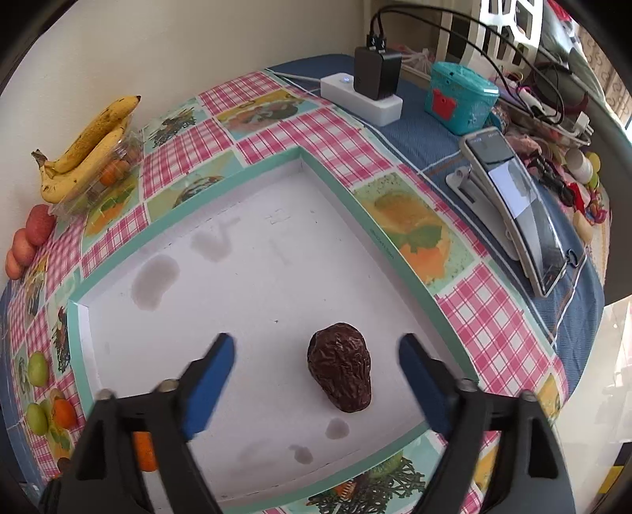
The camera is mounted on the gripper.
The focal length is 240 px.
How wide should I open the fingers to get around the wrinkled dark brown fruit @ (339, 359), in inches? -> Roughly 1.3in
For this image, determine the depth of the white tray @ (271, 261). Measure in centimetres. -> Roughly 18.4cm
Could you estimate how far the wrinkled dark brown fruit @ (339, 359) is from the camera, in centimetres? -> Roughly 12.3cm
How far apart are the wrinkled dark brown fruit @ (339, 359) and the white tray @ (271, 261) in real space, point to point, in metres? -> Roughly 0.094m
